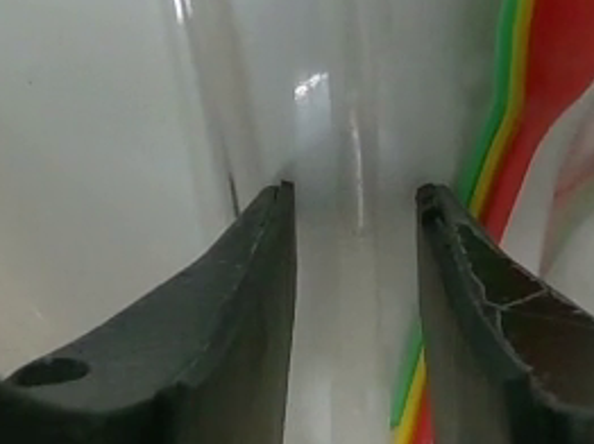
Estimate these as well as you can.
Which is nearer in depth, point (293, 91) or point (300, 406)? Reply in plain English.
Point (293, 91) is closer.
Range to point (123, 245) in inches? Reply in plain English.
Roughly 6.4 inches.
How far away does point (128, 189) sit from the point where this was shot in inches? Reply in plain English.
Somewhere near 6.1 inches.
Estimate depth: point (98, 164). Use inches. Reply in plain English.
Around 5.9 inches.
